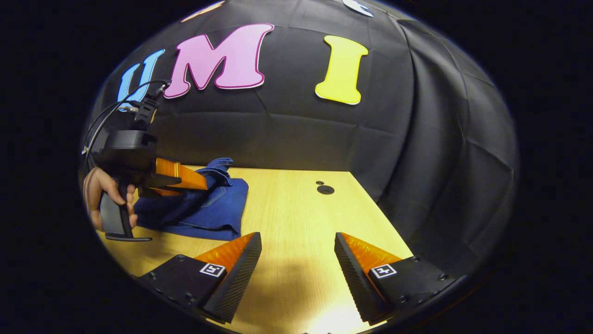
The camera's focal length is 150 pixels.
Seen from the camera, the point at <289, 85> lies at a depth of 35.5 centimeters.
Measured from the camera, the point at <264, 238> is 26.4 centimeters away.
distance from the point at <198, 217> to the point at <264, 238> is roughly 15.1 centimeters
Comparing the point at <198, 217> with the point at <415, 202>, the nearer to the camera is the point at <198, 217>.
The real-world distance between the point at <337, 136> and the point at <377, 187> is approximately 38.9 centimeters.
